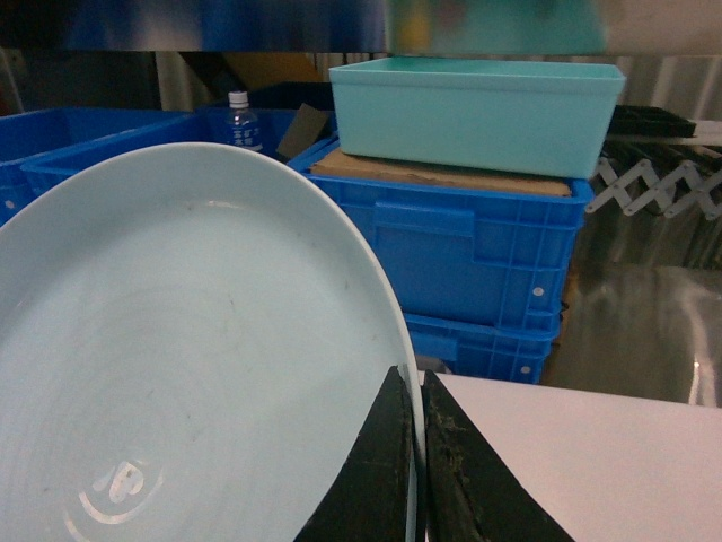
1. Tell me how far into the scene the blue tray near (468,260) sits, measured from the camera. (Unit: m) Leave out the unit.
0.49
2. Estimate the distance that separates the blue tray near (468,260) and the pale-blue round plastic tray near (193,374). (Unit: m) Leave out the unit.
0.40
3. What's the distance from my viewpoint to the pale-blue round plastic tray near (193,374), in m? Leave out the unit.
0.13
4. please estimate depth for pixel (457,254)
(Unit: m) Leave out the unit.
0.49
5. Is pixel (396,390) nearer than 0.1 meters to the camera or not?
yes
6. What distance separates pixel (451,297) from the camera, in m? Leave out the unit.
0.52
